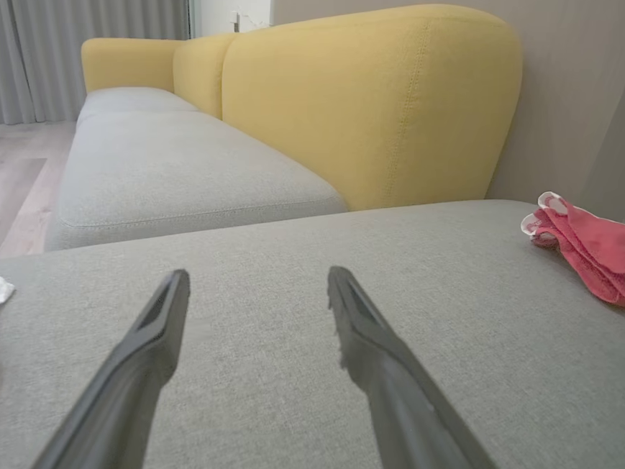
1. How far is the surface at (501, 66) from where the picture was taken (centimetres)?
70.4 centimetres
2. What's the distance between the surface at (501, 66) and the surface at (559, 162) (centimetres)?
21.6 centimetres
3. What's the distance from my viewpoint to the surface at (248, 68) (centimetres)?
122.6 centimetres
